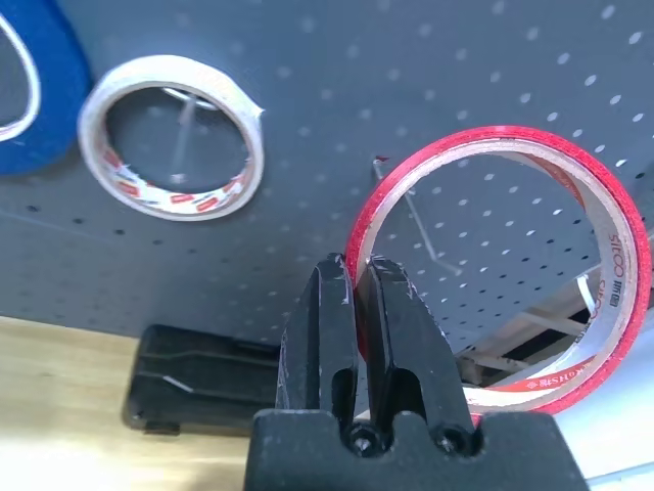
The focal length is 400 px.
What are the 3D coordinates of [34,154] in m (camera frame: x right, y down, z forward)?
(-0.149, -0.048, 0.210)

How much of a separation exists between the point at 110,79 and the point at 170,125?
36 mm

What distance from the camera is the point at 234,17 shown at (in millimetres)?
185

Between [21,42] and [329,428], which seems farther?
[21,42]

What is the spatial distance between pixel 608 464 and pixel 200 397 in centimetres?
46.5

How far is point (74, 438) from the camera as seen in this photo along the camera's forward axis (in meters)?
0.303

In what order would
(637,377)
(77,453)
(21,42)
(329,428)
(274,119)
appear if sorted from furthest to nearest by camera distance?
(637,377), (77,453), (274,119), (21,42), (329,428)

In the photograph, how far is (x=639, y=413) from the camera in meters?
0.438

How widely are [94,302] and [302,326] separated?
29.5 centimetres

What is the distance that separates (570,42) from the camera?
21.1 cm

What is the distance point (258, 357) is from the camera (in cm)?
39.0

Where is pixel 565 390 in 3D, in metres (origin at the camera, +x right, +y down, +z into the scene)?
(0.082, 0.048, 0.132)

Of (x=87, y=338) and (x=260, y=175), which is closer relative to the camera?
(x=260, y=175)

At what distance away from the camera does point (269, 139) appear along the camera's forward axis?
233mm

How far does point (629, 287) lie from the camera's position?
12.8 centimetres

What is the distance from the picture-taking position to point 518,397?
0.133m

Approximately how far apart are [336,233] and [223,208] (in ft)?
0.283

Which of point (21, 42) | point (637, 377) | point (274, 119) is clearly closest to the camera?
point (21, 42)

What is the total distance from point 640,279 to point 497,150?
6.4cm

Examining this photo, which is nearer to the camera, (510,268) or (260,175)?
(260,175)

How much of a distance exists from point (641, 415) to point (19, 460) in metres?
0.583

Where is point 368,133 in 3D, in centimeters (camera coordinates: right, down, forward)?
(2.9, -6.6, 23.7)

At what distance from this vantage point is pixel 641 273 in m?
0.126
